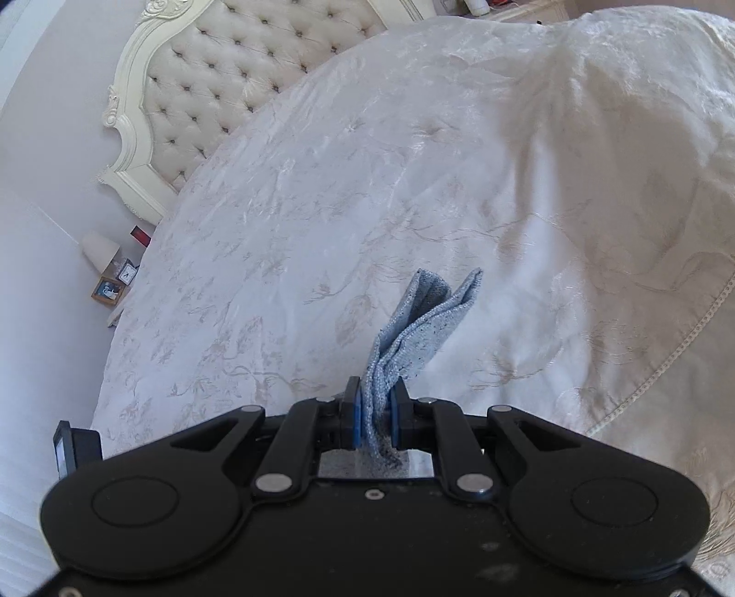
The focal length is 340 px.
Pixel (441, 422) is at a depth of 0.086 meters.
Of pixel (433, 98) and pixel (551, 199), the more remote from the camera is pixel (433, 98).
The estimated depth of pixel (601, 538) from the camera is 0.037 meters.
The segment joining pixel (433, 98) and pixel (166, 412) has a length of 0.766 meters.
